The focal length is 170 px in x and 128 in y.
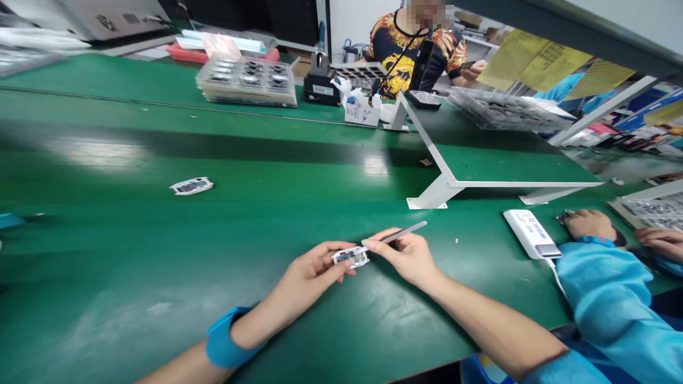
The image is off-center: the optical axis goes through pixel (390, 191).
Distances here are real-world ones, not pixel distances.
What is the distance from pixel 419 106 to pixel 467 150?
0.227 metres

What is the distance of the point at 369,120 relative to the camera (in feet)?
1.894

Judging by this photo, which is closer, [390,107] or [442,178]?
[442,178]

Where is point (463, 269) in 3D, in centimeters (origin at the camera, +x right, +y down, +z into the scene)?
(13.6, 19.4, 31.7)

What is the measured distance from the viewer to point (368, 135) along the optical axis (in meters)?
0.578

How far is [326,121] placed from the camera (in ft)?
1.839

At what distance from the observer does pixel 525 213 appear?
0.422 meters

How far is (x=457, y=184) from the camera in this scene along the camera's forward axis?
0.917 ft

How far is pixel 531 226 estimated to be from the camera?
395 millimetres

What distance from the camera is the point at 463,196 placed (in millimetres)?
452

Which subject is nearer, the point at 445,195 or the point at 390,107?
the point at 445,195

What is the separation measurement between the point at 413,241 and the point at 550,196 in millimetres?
486

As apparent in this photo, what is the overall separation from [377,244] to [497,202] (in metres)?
0.389

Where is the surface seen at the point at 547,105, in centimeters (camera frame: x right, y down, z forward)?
(67.1, -48.9, 72.2)

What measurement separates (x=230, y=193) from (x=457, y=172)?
0.424 m

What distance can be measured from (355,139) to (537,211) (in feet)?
2.036

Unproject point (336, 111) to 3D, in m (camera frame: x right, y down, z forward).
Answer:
(-0.197, -0.393, 0.620)

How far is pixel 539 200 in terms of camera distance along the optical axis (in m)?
0.497

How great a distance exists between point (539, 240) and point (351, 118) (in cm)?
68.5

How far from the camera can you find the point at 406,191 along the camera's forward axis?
0.417 m
